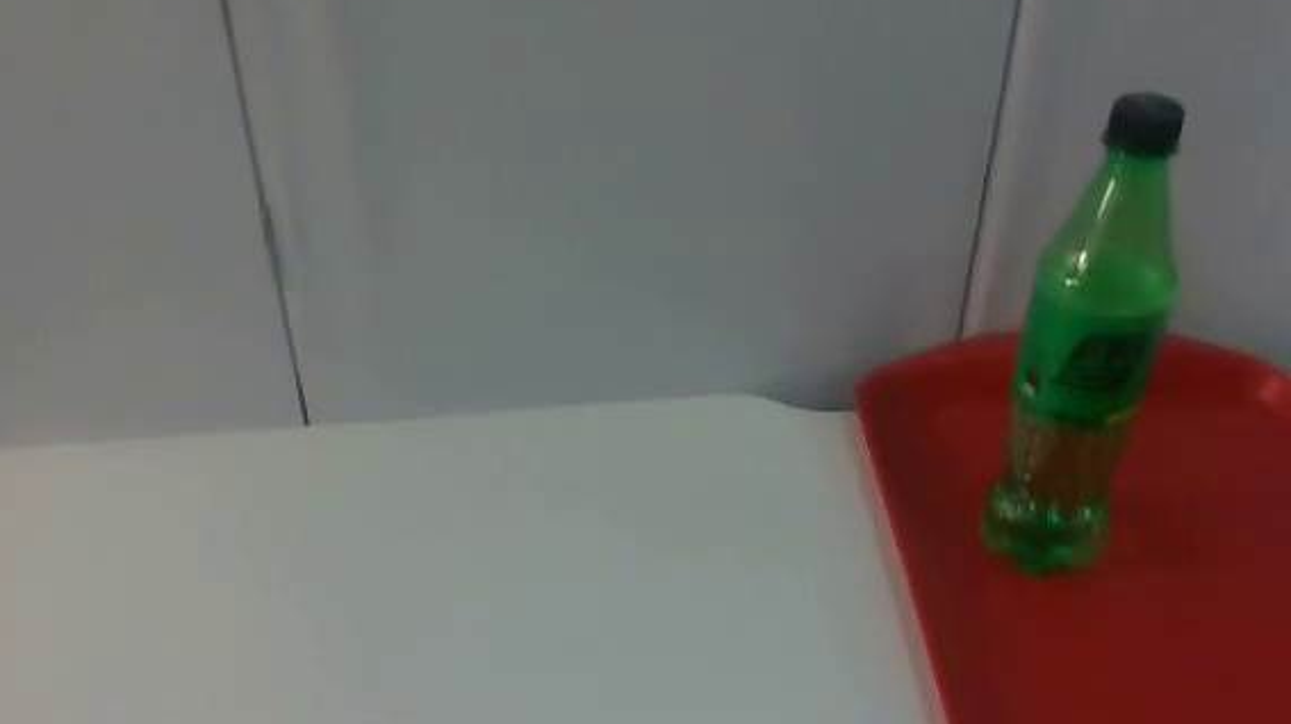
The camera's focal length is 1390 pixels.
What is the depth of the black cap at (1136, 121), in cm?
55.2
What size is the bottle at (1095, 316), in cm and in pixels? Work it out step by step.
Physical span ≈ 23.7 cm
Edge pixels: (1021, 567), (1162, 96)
Span in pixels = √((1162 - 1021)² + (567 - 96)²) = 492 px
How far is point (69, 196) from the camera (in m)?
0.729
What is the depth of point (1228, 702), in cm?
63.9
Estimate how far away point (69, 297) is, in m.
0.765
